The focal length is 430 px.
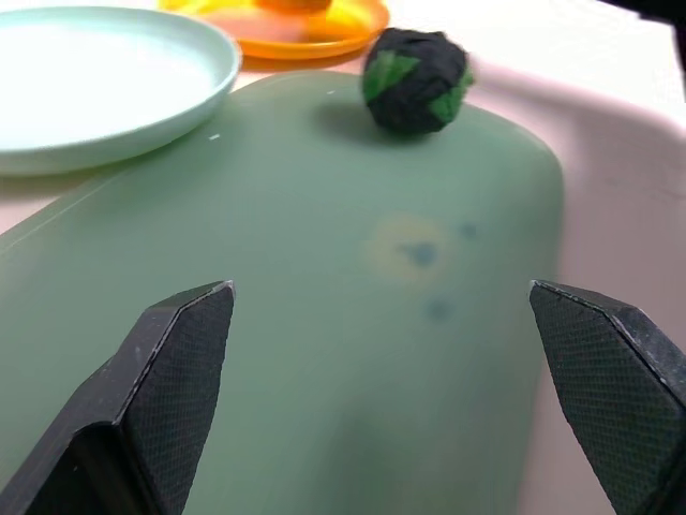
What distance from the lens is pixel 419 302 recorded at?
16.7cm

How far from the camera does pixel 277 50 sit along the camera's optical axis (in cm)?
30.1

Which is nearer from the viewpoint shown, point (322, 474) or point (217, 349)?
point (217, 349)

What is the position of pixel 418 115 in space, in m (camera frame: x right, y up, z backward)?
(0.041, 0.079, -0.231)

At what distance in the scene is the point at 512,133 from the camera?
0.268 metres

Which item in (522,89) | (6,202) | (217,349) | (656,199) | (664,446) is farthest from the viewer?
(522,89)

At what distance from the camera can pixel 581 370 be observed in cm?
8.0

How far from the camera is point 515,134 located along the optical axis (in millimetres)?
268

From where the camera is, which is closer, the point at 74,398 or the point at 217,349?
the point at 74,398

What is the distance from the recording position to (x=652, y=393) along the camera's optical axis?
0.204 ft

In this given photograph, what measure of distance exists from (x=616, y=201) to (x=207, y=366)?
23.6 centimetres

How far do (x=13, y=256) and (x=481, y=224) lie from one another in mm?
199

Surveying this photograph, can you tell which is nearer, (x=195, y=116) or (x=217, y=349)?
(x=217, y=349)

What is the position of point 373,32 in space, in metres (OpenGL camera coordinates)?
(0.025, 0.187, -0.346)

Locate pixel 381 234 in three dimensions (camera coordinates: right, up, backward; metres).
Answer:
(0.017, 0.011, -0.191)

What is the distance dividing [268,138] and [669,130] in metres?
0.283

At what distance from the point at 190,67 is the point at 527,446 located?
0.960 feet

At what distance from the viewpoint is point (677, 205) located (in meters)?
0.233

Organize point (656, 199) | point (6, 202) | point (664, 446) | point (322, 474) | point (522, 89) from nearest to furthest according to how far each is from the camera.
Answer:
point (664, 446)
point (322, 474)
point (6, 202)
point (656, 199)
point (522, 89)

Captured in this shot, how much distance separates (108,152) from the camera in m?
0.191

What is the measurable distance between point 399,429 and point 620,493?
0.220ft

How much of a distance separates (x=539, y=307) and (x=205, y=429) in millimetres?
76

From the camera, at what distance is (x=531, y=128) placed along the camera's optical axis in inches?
10.97
